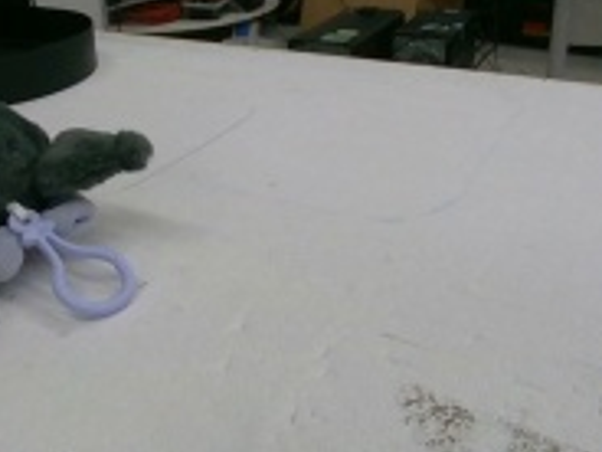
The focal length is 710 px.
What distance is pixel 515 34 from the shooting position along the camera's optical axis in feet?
8.996

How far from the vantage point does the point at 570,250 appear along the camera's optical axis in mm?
255

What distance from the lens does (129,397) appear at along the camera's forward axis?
0.194m

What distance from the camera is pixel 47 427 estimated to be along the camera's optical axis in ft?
0.605

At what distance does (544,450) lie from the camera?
178 mm

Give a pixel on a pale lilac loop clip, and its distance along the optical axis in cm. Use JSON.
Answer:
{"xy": [80, 273], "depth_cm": 24.9}

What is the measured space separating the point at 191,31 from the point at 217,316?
284.6 centimetres

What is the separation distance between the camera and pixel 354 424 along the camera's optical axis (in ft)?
0.608

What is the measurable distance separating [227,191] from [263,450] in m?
0.145

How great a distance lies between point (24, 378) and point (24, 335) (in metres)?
0.020

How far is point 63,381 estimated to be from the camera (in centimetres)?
20.0

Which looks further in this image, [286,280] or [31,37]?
[31,37]

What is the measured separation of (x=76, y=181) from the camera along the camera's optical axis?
0.244 metres

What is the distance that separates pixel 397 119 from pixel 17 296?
0.705ft

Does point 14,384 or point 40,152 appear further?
point 40,152

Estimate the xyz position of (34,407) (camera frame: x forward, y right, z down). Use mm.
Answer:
(191, -72, 49)

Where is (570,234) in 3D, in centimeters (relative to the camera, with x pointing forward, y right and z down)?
(26.5, 9.7, 0.2)

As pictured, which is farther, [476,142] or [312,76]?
[312,76]
